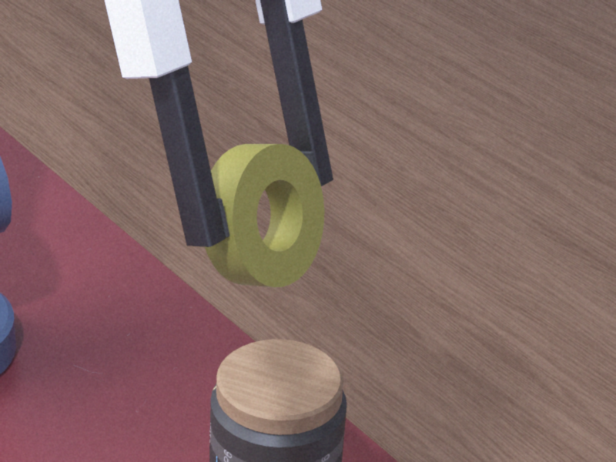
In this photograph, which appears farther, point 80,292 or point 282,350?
point 80,292

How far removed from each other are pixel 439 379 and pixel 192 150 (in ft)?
5.095

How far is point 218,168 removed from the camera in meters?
0.664

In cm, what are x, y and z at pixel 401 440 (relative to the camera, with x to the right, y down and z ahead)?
(12.6, 28.2, 203.3)

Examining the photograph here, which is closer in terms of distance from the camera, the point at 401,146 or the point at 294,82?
the point at 294,82

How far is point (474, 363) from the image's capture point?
218.2cm

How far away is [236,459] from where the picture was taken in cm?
91.3

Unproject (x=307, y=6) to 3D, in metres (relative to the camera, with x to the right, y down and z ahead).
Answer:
(0.000, -0.101, 0.684)

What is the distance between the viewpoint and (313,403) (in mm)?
902

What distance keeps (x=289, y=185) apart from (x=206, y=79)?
2.202m

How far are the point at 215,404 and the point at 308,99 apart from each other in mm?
291

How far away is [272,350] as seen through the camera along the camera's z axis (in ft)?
3.089

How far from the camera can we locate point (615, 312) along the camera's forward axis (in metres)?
2.305

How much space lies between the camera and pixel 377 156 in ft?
8.712

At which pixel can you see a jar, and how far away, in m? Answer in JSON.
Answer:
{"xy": [277, 405], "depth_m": 0.898}

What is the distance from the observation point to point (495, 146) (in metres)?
2.707

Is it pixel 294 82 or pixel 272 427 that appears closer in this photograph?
pixel 294 82

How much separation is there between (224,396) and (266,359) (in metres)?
0.043
